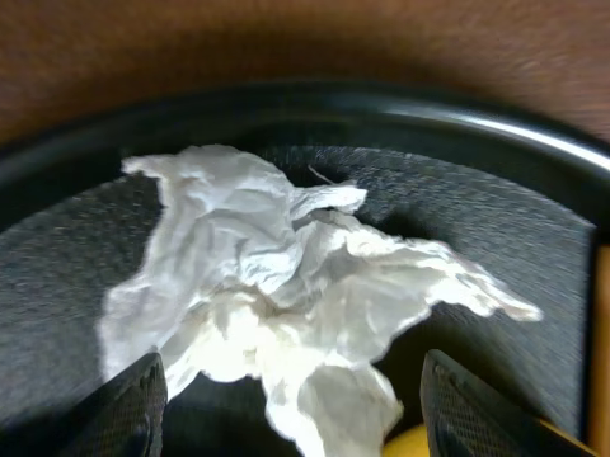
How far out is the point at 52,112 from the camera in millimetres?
109

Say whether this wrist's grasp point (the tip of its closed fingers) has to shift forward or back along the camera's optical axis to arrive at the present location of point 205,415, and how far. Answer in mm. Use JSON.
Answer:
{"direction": "forward", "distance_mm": 39}

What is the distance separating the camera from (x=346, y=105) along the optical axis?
0.09m

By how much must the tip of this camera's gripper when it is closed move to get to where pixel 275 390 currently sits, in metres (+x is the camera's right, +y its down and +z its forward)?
(-0.005, 0.009, 0.013)

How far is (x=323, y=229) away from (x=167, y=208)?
40 millimetres

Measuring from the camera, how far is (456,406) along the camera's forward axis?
2.96 inches

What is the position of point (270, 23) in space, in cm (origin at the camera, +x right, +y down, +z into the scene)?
(-0.9, -5.4, 10.8)

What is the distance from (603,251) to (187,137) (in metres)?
0.13

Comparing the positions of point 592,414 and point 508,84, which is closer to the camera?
point 508,84

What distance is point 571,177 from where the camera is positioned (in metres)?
0.11

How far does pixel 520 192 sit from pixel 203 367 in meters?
0.10

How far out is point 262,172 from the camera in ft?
0.34

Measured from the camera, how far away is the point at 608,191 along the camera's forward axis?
4.37 inches

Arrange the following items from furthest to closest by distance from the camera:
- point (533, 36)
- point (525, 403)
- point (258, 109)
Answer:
point (525, 403) → point (533, 36) → point (258, 109)

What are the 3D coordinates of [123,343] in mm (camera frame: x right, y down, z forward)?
(-46, 29, 103)

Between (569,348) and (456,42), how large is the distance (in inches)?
4.23

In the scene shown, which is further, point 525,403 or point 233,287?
point 525,403

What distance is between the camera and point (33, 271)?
4.50 inches

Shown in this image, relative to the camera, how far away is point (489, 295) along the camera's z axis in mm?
116

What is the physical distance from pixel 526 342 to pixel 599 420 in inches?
1.75

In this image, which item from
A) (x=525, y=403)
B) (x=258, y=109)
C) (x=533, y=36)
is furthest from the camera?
(x=525, y=403)

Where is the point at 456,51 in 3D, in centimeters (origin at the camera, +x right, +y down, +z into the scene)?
(4.2, -4.9, 11.4)

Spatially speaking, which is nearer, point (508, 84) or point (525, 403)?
point (508, 84)

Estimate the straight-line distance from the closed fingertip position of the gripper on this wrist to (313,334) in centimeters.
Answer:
1.6

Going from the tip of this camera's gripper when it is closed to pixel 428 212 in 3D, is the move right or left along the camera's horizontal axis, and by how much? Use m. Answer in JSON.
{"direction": "right", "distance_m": 0.039}

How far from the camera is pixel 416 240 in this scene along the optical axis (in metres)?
0.12
